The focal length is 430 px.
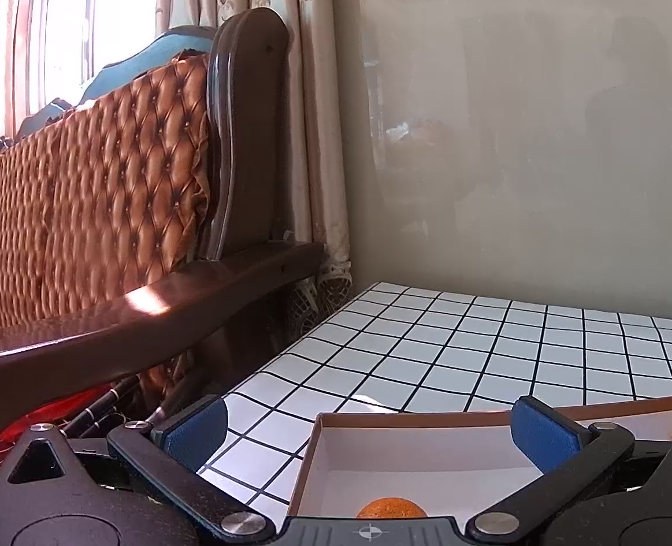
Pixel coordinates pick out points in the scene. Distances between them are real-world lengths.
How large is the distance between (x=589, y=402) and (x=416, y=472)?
16.7 cm

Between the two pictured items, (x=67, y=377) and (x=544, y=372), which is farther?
(x=544, y=372)

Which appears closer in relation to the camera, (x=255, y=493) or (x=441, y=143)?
(x=255, y=493)

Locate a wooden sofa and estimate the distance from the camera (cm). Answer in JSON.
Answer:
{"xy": [100, 219], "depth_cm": 61.3}

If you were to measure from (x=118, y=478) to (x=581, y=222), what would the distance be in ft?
1.809

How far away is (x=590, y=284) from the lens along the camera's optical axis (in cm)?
49.4

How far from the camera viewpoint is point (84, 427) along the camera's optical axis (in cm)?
44.9

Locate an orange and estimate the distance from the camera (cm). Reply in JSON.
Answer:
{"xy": [391, 508], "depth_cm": 18.5}

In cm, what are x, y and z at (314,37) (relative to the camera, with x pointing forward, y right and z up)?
(54.5, -3.5, 33.1)

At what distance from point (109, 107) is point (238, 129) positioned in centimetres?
30.3

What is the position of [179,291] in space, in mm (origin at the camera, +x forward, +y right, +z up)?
(421, -160, -17)

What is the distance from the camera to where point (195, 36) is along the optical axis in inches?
22.73

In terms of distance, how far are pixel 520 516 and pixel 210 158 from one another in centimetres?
53.0

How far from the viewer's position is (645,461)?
7.2 centimetres

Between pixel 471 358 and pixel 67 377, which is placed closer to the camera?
pixel 67 377

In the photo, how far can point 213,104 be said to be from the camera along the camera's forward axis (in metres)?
0.502

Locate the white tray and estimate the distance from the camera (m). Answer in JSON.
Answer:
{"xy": [429, 453], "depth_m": 0.243}

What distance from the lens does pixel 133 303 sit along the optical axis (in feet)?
1.294

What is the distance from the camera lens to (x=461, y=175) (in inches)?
21.70

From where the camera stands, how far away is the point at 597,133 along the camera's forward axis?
1.460 feet
